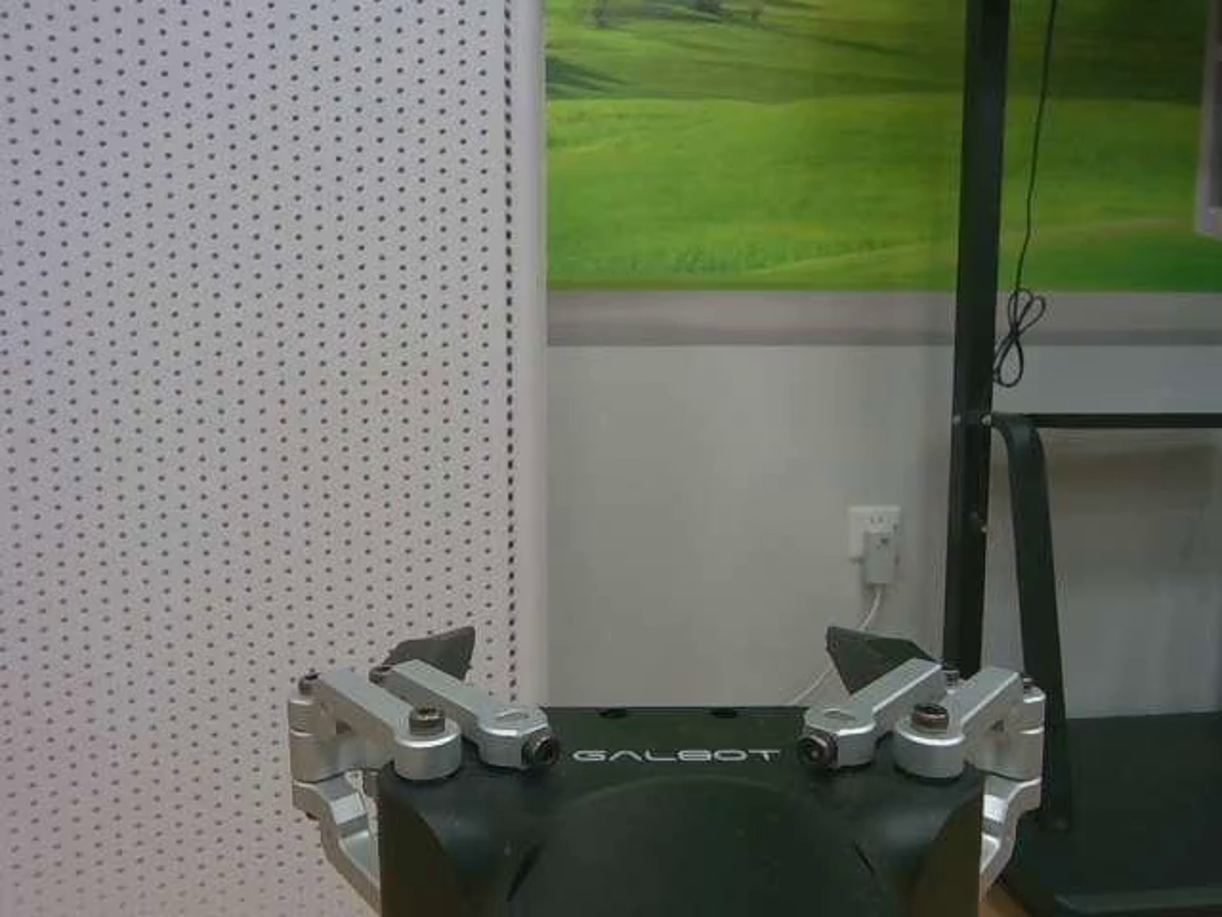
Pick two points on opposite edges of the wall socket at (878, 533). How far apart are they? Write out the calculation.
Real span ~ 7.6 cm
Edges: (848, 533), (896, 533)
Apparent span = 896 - 848 = 48 px
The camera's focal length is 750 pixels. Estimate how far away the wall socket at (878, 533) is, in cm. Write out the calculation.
Depth = focal length * real span / apparent span = 750 * 7.6 / 48 = 118.8 cm
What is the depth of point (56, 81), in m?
0.598
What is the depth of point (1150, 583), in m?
1.251
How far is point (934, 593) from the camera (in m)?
1.231
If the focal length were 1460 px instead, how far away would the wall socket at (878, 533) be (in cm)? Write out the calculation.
Depth = focal length * real span / apparent span = 1460 * 7.6 / 48 = 231.2 cm
